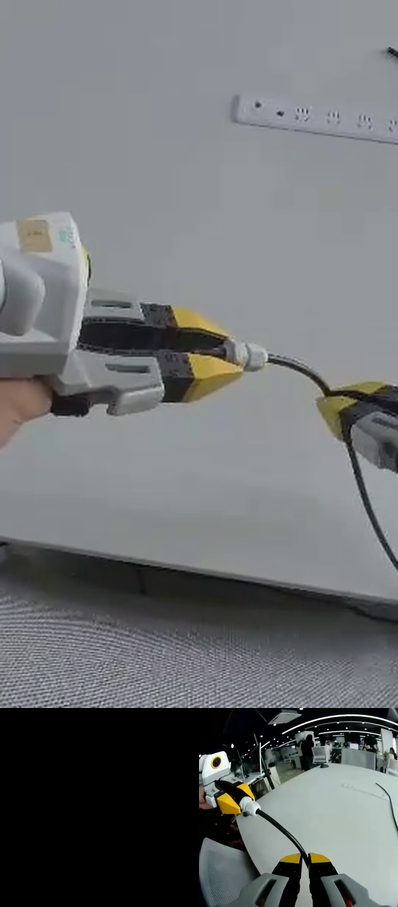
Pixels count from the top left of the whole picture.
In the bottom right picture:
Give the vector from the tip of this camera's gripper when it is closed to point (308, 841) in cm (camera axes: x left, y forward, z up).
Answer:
(-2.2, 13.3, -3.7)

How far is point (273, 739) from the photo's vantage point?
3960 mm

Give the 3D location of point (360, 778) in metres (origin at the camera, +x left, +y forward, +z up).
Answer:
(-0.463, 0.515, 0.228)

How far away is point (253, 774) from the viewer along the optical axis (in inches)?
27.22

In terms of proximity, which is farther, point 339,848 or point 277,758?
point 277,758

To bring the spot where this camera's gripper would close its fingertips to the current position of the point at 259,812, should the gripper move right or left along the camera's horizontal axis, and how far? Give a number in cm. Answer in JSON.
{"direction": "left", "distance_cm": 5.8}

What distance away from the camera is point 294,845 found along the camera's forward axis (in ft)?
0.839

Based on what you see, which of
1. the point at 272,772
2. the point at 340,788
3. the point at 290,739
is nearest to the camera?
the point at 340,788

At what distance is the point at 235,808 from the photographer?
4.00 inches

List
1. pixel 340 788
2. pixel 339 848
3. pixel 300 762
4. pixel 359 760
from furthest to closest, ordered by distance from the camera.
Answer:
1. pixel 300 762
2. pixel 359 760
3. pixel 340 788
4. pixel 339 848

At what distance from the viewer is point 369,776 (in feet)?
1.694

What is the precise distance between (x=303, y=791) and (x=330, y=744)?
11.787ft

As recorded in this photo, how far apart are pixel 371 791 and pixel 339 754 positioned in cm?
247.9

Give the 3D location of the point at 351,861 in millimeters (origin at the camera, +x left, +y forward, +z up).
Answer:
(-136, 166, -141)

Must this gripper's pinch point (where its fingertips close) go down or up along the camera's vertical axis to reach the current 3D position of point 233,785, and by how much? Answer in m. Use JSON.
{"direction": "up", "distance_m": 0.110}

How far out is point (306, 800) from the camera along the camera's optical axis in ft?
1.415

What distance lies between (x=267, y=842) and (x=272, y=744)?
5637mm

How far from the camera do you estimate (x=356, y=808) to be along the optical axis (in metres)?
0.307

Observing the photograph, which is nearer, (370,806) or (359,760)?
(370,806)

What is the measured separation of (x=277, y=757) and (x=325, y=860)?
5.423 metres

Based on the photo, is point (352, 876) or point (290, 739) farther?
point (290, 739)

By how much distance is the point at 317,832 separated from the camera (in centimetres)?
27.3

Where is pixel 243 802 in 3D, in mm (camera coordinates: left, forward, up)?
(79, 108, 8)

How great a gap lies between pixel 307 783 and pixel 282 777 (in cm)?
327.0

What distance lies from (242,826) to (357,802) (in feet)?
1.918

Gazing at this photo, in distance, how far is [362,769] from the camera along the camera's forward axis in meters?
0.685

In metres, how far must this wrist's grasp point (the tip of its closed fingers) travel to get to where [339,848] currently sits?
0.145
